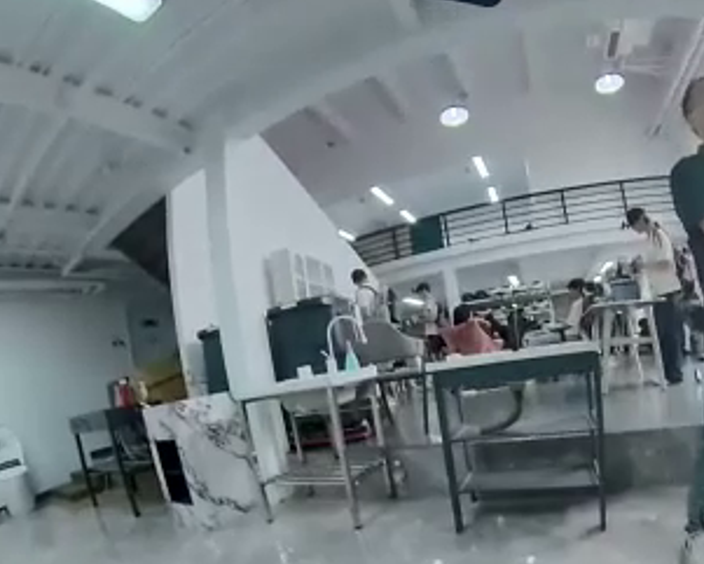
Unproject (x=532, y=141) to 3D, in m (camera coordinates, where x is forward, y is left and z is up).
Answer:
(6.251, -3.151, 2.815)

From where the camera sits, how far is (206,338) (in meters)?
2.85

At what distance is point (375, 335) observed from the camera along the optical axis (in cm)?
221.6

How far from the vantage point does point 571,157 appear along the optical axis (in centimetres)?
626.6

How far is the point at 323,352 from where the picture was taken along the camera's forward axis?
2217 millimetres

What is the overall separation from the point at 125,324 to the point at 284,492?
13.738 feet

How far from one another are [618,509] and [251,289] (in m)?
2.58

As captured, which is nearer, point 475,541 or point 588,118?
point 475,541

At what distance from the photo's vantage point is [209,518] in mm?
1838

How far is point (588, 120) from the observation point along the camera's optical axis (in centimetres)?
575.6

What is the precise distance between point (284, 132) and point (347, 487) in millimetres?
6747

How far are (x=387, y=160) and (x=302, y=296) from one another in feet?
12.86

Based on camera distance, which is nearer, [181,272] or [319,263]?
[181,272]

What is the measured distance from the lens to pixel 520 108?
19.396 ft

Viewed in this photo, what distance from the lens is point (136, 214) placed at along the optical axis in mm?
3566

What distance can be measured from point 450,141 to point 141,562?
703.9 centimetres

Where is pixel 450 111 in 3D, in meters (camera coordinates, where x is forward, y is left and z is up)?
(6.071, -1.528, 3.007)

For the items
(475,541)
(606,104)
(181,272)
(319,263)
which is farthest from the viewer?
(606,104)

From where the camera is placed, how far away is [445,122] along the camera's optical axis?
247.19 inches

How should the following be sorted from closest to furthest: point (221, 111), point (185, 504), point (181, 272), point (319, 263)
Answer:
1. point (185, 504)
2. point (221, 111)
3. point (181, 272)
4. point (319, 263)

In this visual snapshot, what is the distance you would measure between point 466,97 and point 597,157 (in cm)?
278.5

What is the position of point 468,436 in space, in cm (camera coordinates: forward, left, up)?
(139.7, -50.8, -67.1)

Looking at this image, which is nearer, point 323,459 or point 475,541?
point 475,541
